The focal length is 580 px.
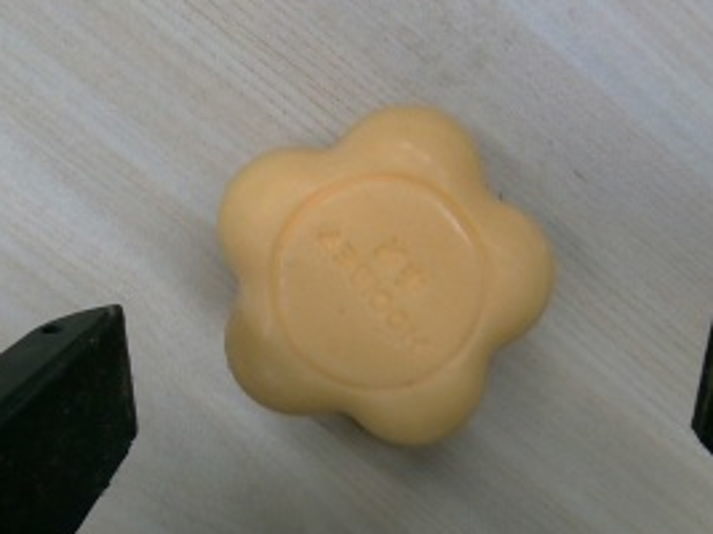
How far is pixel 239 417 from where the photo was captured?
0.464 ft

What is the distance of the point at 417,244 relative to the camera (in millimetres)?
103

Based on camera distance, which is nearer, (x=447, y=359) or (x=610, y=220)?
(x=447, y=359)

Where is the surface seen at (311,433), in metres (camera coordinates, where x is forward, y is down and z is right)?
(0.142, 0.041, -0.011)

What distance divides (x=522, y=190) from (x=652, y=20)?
48 mm

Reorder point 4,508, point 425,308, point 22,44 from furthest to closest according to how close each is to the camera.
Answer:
point 22,44 > point 425,308 > point 4,508

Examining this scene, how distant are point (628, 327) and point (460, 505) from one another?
0.061 m

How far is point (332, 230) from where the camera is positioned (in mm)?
103

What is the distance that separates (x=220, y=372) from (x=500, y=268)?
0.074 meters

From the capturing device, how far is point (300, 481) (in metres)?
0.143

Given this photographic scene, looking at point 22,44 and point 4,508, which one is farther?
point 22,44

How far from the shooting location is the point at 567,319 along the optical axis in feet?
0.459

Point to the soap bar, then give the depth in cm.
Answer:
(385,273), 10.3 cm

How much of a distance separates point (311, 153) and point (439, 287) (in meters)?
0.035

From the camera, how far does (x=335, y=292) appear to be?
10.4cm

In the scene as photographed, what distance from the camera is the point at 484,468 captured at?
0.143 m

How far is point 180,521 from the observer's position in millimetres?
144

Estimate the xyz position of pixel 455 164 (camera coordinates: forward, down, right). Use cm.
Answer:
(10.6, -1.9, 1.8)
